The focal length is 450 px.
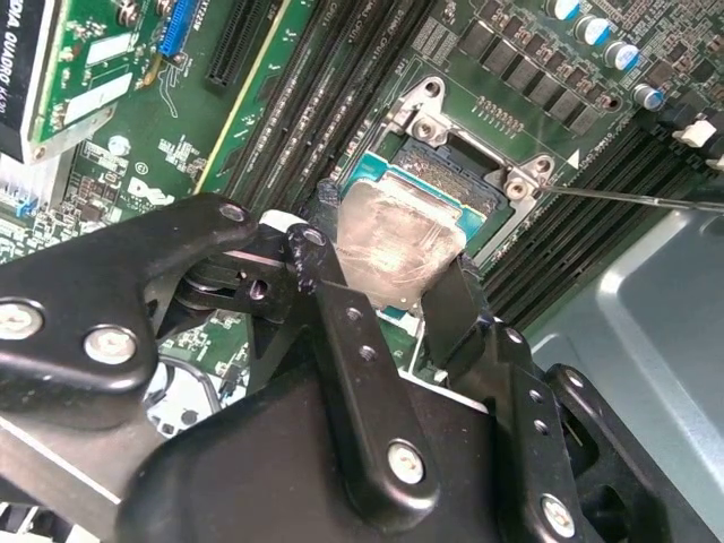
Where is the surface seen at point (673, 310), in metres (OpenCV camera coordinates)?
(0.126, 0.017, 0.179)

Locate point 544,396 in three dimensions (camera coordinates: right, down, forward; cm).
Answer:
(3.9, 2.7, 9.5)

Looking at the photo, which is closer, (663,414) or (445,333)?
(445,333)

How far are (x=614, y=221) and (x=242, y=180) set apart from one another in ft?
0.525

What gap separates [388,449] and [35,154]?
114 mm

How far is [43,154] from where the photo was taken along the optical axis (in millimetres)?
117

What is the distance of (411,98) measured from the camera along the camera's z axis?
16.6 centimetres

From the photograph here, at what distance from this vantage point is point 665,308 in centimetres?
18.2

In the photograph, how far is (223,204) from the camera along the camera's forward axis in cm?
10.4

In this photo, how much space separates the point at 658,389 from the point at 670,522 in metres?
0.101

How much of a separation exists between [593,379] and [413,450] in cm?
16.0

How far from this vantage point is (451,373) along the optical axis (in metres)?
0.123

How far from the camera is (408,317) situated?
0.216m

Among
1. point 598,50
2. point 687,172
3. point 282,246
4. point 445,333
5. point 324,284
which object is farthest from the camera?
point 687,172

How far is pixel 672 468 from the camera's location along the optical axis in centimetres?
15.1

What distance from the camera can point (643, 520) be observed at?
8.5 centimetres

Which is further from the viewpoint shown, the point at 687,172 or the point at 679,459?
the point at 687,172

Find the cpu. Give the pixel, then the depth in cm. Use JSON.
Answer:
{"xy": [391, 236], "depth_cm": 14.2}
